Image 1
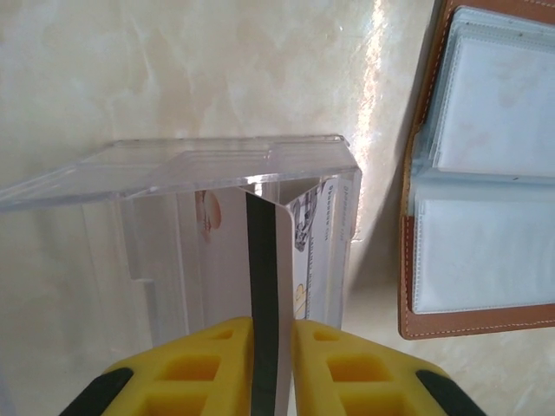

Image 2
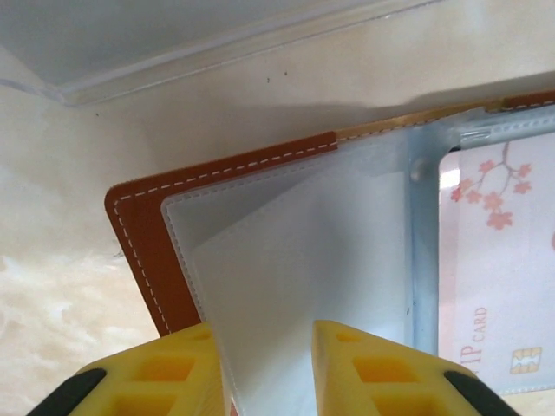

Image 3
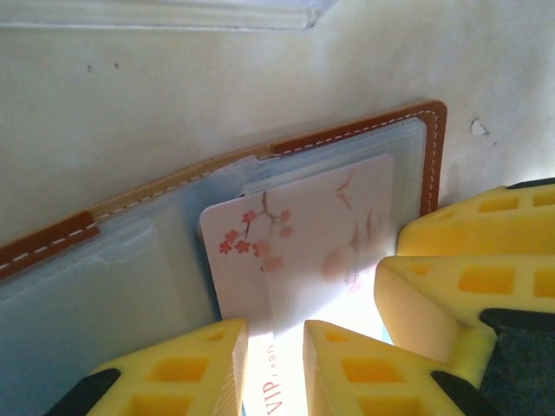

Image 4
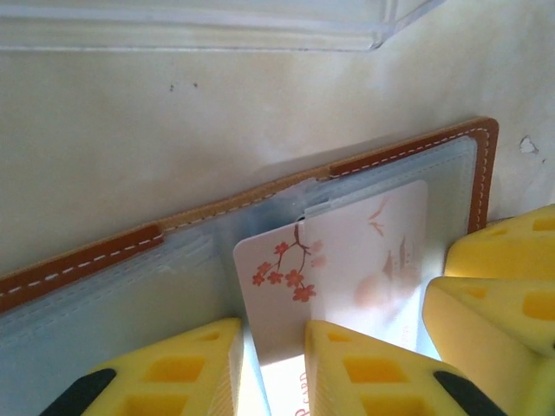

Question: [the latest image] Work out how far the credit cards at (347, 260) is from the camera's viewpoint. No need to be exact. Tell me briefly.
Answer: 10 centimeters.

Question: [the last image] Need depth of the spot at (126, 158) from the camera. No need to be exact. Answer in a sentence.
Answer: The camera is 7 centimeters from the spot at (126, 158).

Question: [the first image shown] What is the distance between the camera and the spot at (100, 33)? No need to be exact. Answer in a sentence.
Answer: The depth is 11 centimeters.

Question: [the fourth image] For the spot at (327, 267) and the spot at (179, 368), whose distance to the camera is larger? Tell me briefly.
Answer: Probably the spot at (327, 267).

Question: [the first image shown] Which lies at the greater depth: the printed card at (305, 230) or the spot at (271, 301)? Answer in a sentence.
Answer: The printed card at (305, 230) is further away.

